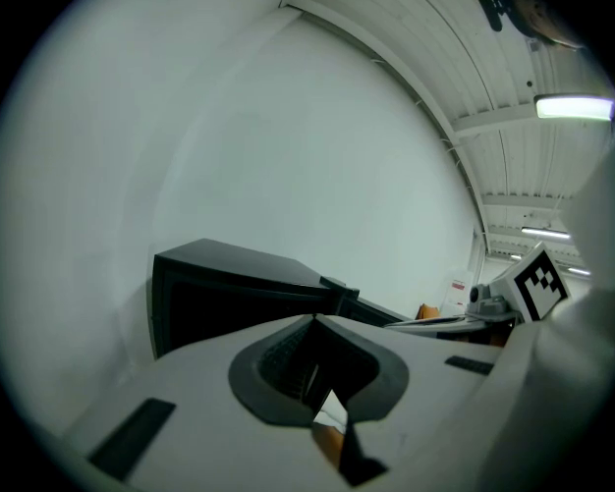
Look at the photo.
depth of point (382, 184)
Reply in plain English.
Relative to the camera, point (382, 184) sits at a depth of 31.0 inches.
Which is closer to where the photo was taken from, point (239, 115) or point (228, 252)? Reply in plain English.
Between point (239, 115) and point (228, 252), the lens is nearest to point (228, 252).
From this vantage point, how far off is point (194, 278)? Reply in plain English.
In camera coordinates, point (194, 278) has a depth of 7.9 inches.
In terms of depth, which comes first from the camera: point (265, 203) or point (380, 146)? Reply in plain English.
Of point (265, 203) and point (380, 146), nearest the camera position is point (265, 203).
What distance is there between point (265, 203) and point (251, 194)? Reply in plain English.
Measured in 3D, the distance from point (265, 203) to point (251, 194) is 2.5 inches.
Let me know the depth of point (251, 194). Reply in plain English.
Seen from the camera, point (251, 194) lies at a depth of 20.9 inches.
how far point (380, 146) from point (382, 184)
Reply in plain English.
Measured point to point, point (380, 146) and point (382, 184) are 9.6 inches apart.
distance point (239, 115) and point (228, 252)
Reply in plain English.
Point (239, 115) and point (228, 252) sit about 21.8 inches from each other.
